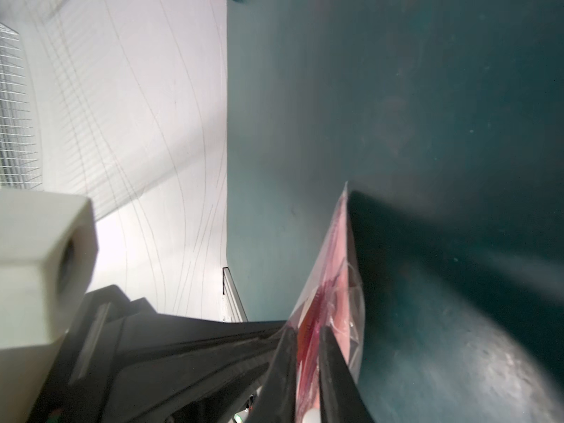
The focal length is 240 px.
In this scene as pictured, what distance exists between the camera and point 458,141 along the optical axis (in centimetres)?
9.2

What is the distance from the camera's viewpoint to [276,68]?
0.889ft

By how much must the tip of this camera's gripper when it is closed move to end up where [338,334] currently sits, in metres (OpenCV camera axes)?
(0.019, 0.005, 0.015)

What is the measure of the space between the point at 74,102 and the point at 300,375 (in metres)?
0.64

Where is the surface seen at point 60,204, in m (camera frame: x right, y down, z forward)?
(-0.069, -0.002, 0.080)

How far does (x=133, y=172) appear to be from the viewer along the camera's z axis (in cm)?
57.0

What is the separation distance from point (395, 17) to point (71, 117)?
0.62 meters

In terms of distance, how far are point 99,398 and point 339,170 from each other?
0.16 meters

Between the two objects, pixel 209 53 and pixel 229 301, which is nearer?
pixel 209 53

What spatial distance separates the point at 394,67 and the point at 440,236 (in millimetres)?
84

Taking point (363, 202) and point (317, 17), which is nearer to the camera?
point (363, 202)

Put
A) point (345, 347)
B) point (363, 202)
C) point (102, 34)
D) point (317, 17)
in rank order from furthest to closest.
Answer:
1. point (102, 34)
2. point (317, 17)
3. point (363, 202)
4. point (345, 347)

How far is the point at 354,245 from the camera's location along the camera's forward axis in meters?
0.15

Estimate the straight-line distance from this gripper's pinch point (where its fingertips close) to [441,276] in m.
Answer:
0.07

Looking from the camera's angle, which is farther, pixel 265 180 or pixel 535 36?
pixel 265 180

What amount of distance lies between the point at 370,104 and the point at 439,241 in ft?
0.27

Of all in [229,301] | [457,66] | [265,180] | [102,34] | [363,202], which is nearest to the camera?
[457,66]

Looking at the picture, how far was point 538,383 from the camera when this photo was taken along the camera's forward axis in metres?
0.07

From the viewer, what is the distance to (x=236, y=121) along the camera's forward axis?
0.47 metres

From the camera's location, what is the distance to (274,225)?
293 mm

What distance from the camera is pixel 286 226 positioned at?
0.847ft

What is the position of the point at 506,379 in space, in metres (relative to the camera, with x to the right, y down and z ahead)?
(0.081, 0.057, 0.080)

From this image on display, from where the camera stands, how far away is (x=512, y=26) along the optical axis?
0.07 meters

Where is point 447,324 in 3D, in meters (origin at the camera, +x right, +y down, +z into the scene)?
(0.073, 0.046, 0.099)

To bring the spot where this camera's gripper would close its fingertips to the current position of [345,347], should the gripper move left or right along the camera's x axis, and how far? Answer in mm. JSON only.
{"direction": "right", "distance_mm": 23}

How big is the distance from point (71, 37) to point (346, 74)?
1.906 ft

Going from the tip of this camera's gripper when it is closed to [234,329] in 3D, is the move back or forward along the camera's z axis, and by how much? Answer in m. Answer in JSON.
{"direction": "forward", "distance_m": 0.025}
